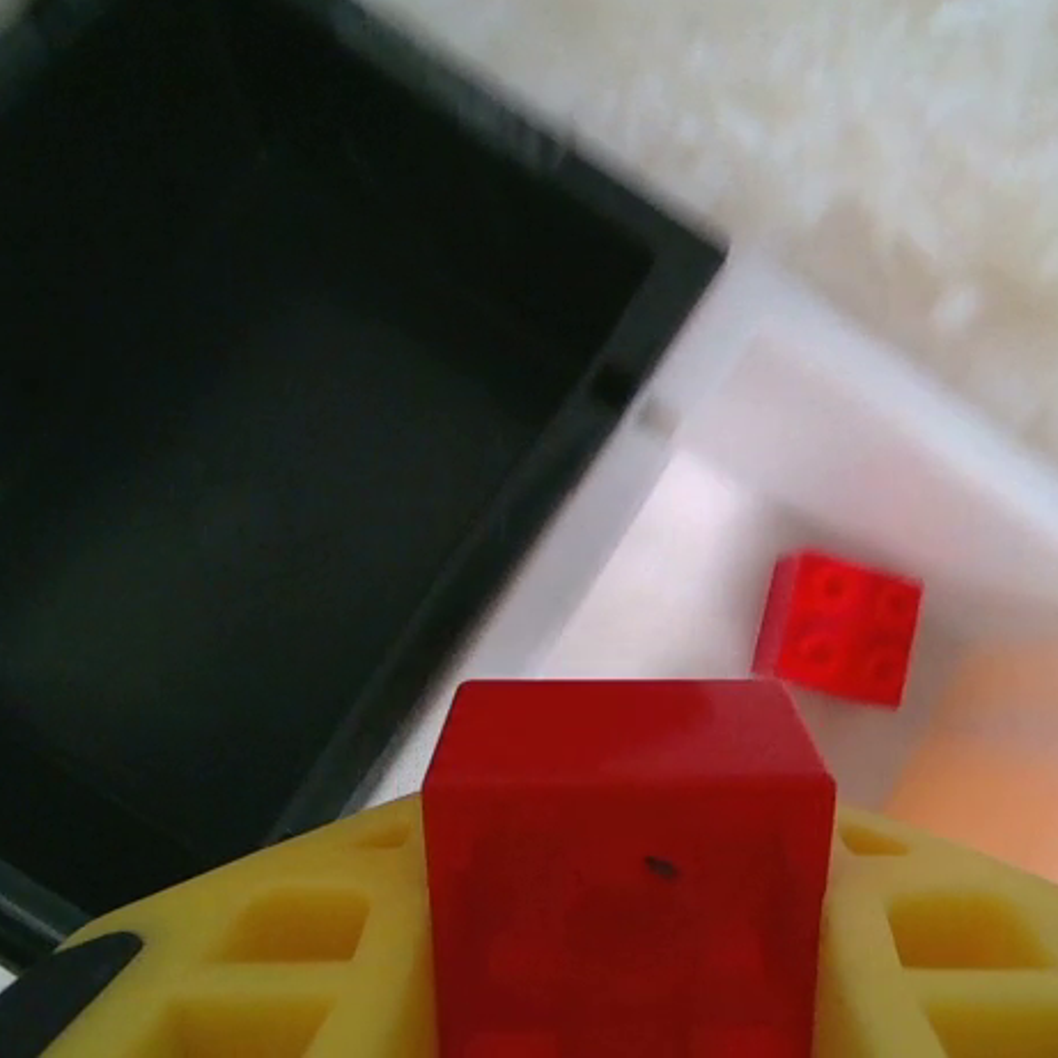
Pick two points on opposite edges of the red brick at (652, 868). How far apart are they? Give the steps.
True size ~ 2.9 cm
Edges: (428, 868), (827, 868)
Size in the image = 827 - 428 = 399 px
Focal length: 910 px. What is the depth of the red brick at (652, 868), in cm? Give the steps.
Depth = focal length * true size / size in the image = 910 * 2.9 / 399 = 6.6 cm
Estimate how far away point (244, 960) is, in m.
0.06
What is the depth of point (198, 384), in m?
0.21
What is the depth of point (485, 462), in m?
0.22
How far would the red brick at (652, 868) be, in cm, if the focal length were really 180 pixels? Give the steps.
Depth = focal length * true size / size in the image = 180 * 2.9 / 399 = 1.3 cm
